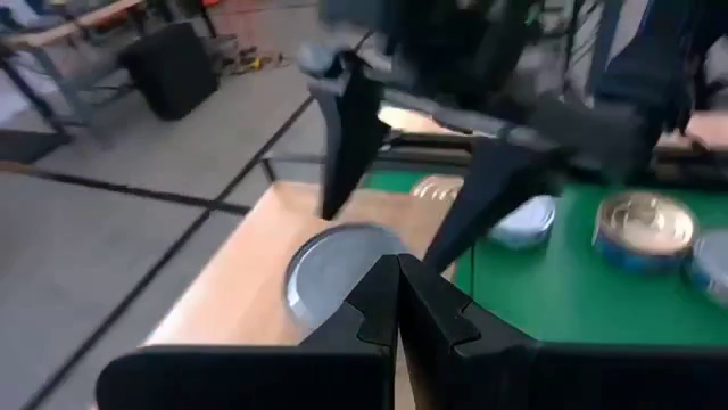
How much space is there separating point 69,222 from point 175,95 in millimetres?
1273

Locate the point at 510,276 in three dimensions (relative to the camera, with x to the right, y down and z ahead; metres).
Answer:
(0.161, 0.076, 0.411)

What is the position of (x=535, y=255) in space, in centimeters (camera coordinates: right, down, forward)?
(19.4, 5.5, 42.4)

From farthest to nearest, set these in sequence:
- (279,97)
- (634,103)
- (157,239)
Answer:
(279,97), (157,239), (634,103)

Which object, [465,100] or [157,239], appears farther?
[157,239]

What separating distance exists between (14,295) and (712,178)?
2.616 metres

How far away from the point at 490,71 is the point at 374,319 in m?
0.140

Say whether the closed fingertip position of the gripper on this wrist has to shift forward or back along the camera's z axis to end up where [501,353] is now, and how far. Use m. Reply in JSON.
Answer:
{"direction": "back", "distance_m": 0.067}

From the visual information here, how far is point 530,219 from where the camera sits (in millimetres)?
426

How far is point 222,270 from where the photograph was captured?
11.74 inches

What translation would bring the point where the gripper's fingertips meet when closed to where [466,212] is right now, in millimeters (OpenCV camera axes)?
(34, -17, 53)

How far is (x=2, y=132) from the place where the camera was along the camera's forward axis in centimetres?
345.9

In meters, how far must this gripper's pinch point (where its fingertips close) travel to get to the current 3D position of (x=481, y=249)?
0.360

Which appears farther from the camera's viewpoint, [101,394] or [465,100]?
[465,100]

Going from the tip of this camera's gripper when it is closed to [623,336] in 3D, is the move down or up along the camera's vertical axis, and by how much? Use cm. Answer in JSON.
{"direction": "down", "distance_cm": 10.1}

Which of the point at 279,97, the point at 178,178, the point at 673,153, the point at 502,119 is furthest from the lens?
the point at 279,97

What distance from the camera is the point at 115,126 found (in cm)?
315.5

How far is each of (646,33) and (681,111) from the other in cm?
8.9

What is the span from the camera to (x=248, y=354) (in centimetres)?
3.5

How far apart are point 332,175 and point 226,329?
13.5cm

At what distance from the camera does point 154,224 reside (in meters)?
2.054

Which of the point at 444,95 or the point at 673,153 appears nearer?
the point at 444,95

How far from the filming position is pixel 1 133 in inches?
135.03

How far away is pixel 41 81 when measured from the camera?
2909 mm

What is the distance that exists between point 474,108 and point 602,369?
0.491ft

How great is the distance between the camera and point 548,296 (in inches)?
15.14

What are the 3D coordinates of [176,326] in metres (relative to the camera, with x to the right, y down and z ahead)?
(-0.138, 0.086, 0.265)
